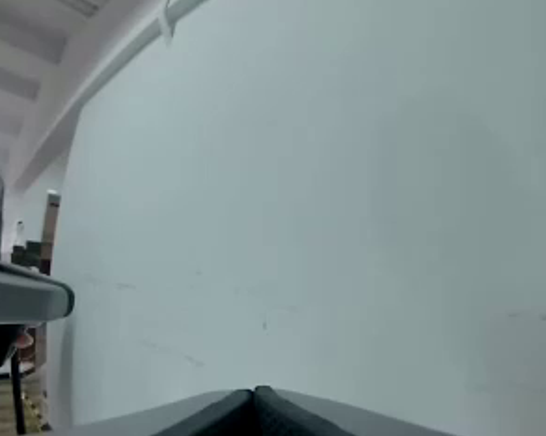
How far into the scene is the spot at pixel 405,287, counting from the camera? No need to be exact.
16 inches.
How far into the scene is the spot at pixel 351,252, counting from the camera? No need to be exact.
18 inches.
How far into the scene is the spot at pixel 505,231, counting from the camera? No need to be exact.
14 inches.
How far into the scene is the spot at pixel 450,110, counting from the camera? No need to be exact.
17 inches.
